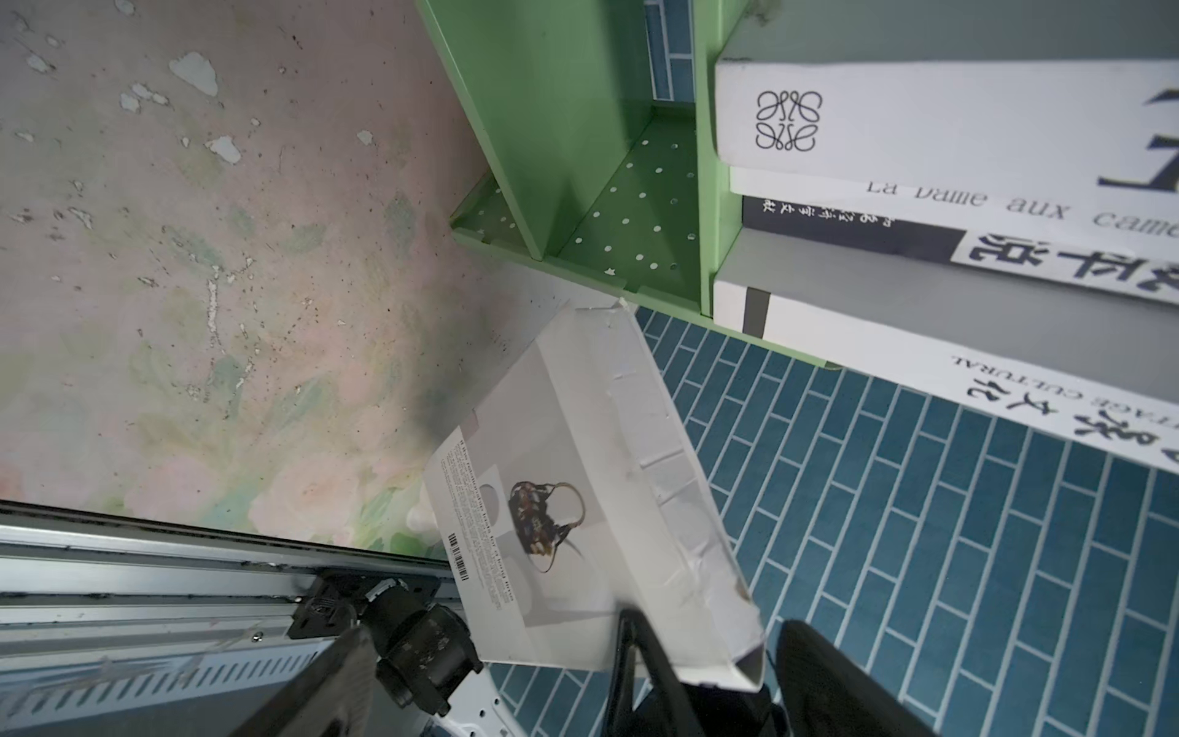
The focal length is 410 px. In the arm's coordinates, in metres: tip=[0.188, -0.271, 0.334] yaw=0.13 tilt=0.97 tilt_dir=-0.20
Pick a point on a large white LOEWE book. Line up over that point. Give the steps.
Large white LOEWE book: pixel (571, 497)
Going straight down, the gripper lands at: (98, 260)
Offset right in the picture ≈ 0.076 m
Offset up in the picture ≈ -0.077 m
Picture right, in the arm's axes = (cos(yaw), sin(yaw)) = (cos(0.13), sin(0.13)) = (0.992, 0.130)
Picture up, in the arm's axes = (-sin(yaw), cos(yaw)) = (-0.130, 0.992)
Move = offset right × picture right + offset up × picture up = 0.076 × (0.992, 0.130) + (-0.077) × (-0.130, 0.992) = (0.085, -0.067) m
New position = tip + move = (0.188, -0.271) + (0.085, -0.067) = (0.273, -0.338) m
Length of the move = √(0.085² + (-0.067)²) = 0.108 m
Lined up before the move (within 0.02 m)? 0.108 ≥ 0.02, so no
